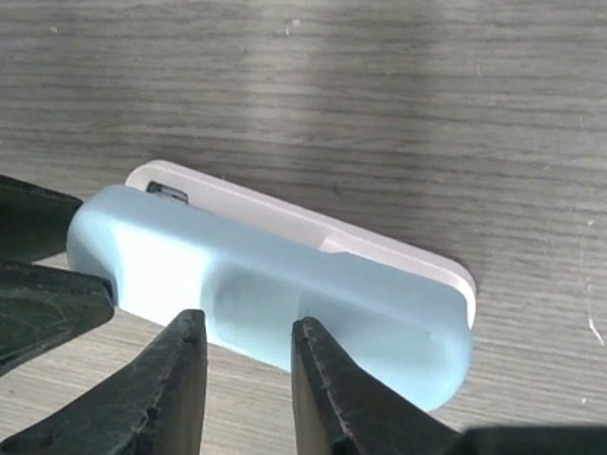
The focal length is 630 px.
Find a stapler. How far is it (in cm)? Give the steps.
Position in the image: (292, 290)
Opposite edges: (77, 213), (470, 350)
Size in pixels = sqrt((470 - 77)**2 + (350 - 213)**2) = 416 px
Physical size ~ 9.9 cm
Distance = focal length * physical size / size in pixels = 630 * 9.9 / 416 = 15.0 cm
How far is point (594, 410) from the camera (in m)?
0.174
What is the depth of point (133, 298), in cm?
16.0
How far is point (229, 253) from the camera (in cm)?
15.0
